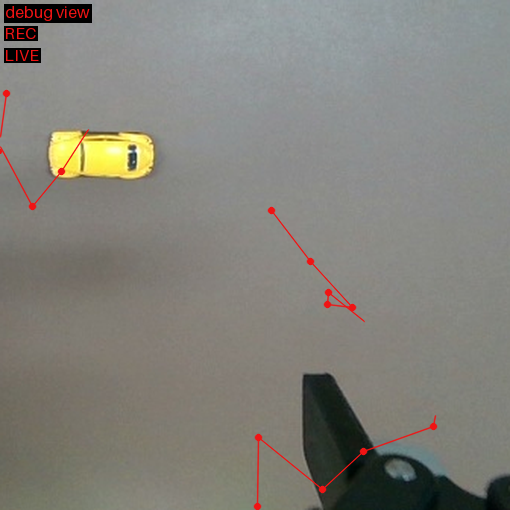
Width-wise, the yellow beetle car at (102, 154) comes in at 0.044 m.
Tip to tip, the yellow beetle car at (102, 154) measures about 0.105 m.
